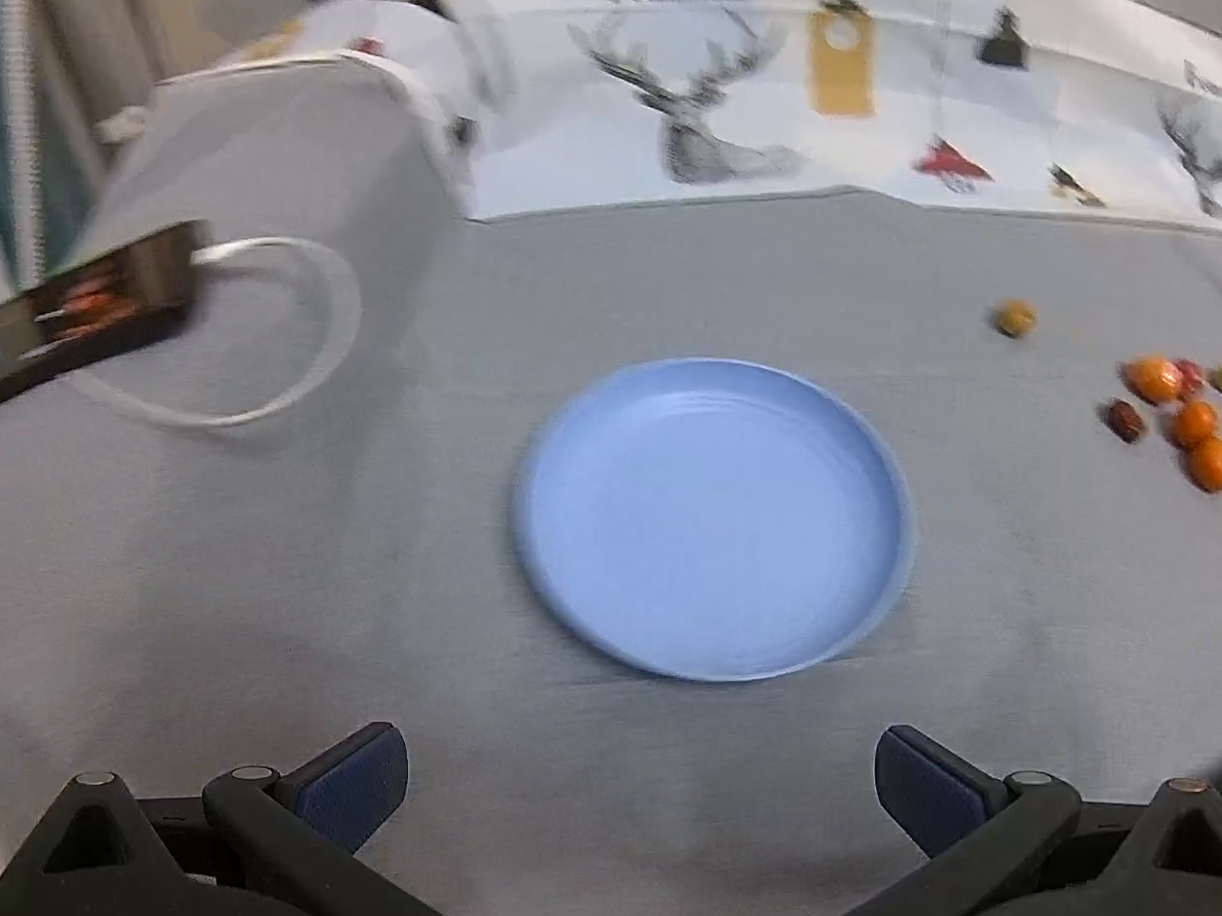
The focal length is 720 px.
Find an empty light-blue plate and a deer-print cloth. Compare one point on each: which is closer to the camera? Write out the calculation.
Empty light-blue plate: pixel (712, 516), depth ≈ 37.9 cm
Deer-print cloth: pixel (765, 132), depth ≈ 57.2 cm
Compare the depths: 37.9 < 57.2
Closer to the camera: empty light-blue plate
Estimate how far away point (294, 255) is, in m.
0.307
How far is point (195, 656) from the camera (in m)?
0.228
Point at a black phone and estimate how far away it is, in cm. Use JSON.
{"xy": [76, 317], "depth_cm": 23.4}
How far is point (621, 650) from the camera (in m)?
0.325
